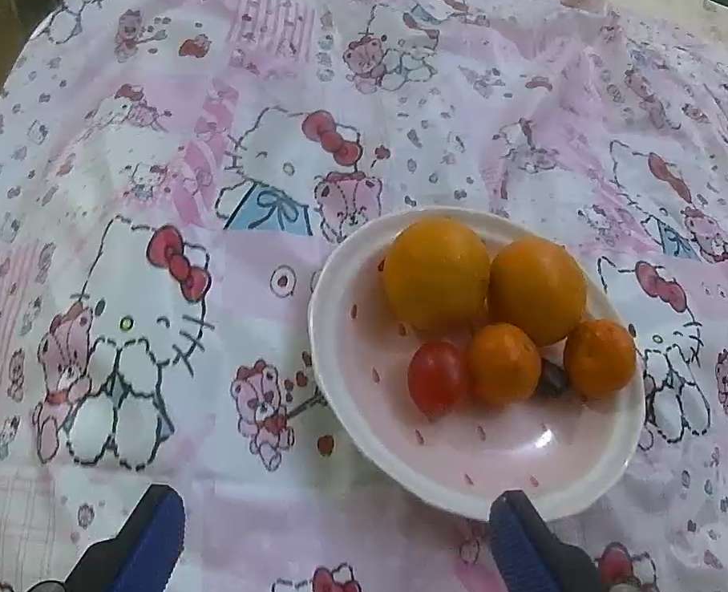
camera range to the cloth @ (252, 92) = 37.2 centimeters
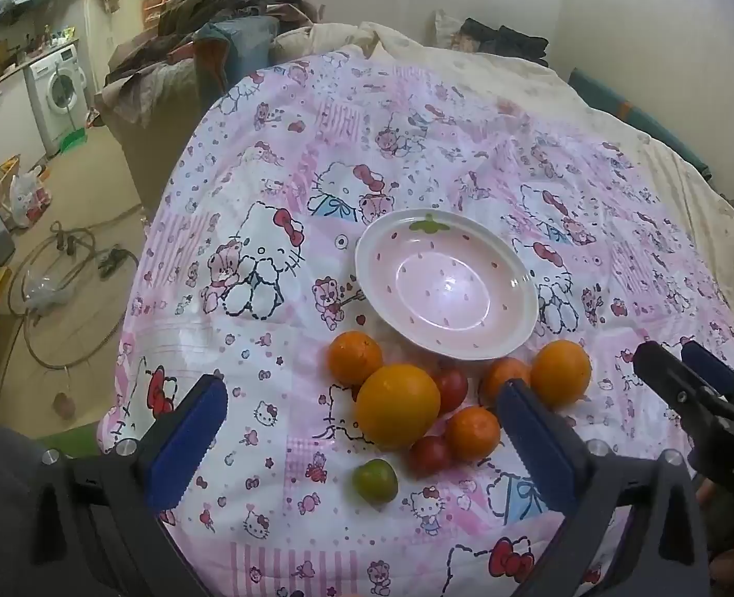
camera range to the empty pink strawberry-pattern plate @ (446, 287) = 33.3 centimeters
